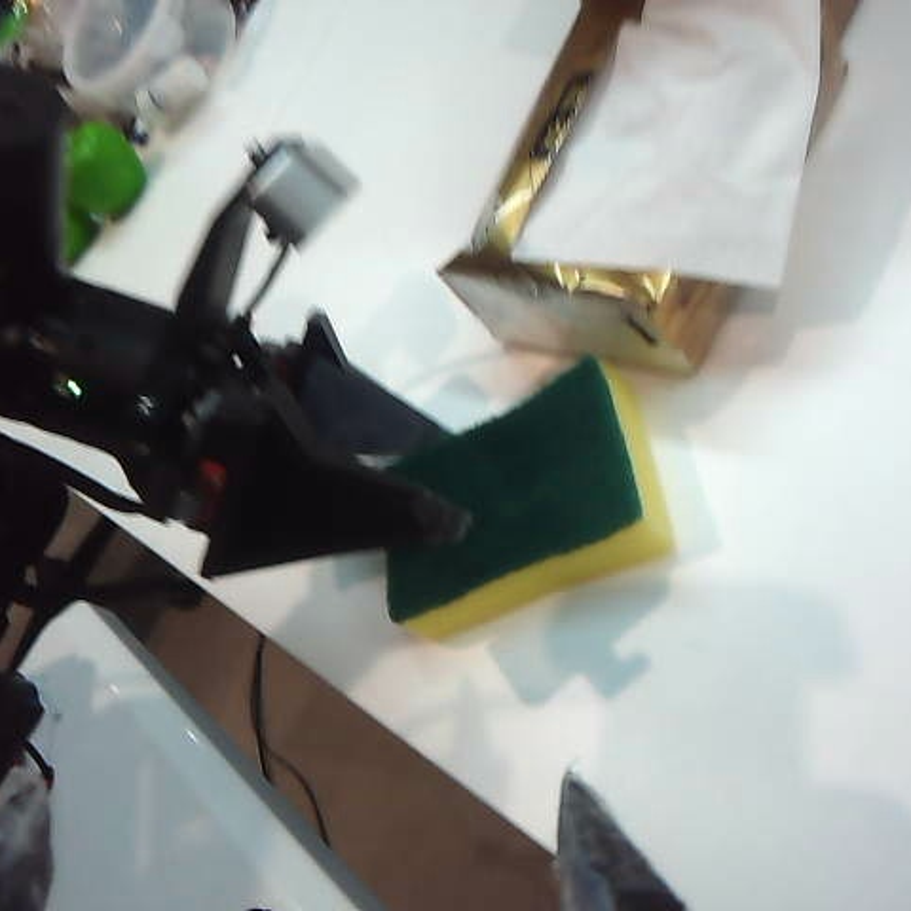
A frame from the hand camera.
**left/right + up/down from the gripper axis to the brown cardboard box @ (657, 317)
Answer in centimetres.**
9.2 cm to the right and 2.8 cm down.

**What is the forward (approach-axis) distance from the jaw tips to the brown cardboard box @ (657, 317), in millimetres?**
203 mm.

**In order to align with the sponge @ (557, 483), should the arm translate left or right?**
Right.

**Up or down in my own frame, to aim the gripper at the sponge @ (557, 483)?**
Down.

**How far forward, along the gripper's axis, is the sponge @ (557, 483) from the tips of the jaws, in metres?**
0.183 m.

